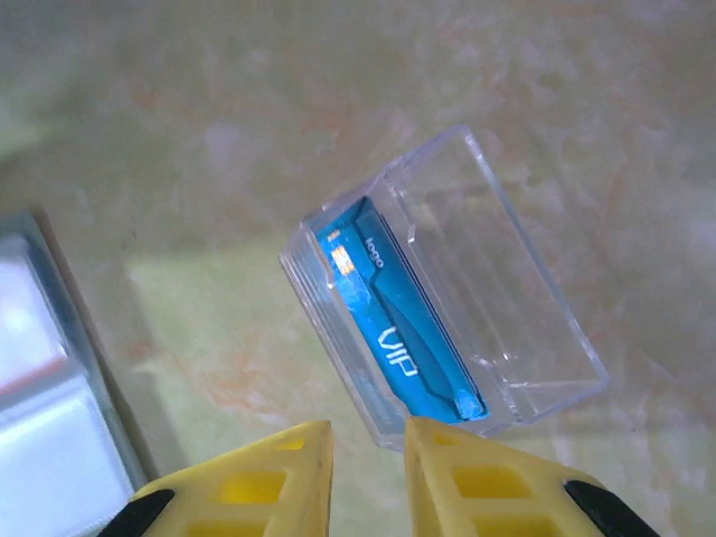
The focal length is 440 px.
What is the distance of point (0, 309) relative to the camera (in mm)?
192

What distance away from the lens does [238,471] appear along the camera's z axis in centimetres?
7.0

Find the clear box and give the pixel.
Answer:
[509,302]

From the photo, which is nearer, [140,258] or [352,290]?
[352,290]

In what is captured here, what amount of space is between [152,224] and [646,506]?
27.0 cm

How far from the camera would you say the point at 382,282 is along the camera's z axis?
0.170 m

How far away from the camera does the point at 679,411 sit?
0.208 m

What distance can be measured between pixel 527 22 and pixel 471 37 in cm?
3.1

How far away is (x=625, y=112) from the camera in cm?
22.0

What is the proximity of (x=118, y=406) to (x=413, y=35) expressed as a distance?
0.231 metres

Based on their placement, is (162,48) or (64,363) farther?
(162,48)

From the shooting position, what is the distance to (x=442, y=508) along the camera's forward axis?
58mm

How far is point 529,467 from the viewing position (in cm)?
6.8

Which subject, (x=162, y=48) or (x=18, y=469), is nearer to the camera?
(x=18, y=469)

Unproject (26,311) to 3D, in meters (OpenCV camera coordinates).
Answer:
(-0.150, 0.019, 0.193)

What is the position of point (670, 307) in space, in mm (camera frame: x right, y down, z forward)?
(152, 19, 212)

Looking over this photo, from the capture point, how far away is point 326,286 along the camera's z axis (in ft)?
0.636

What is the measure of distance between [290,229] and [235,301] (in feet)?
0.140

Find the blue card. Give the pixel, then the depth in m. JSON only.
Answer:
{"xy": [392, 324], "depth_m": 0.172}
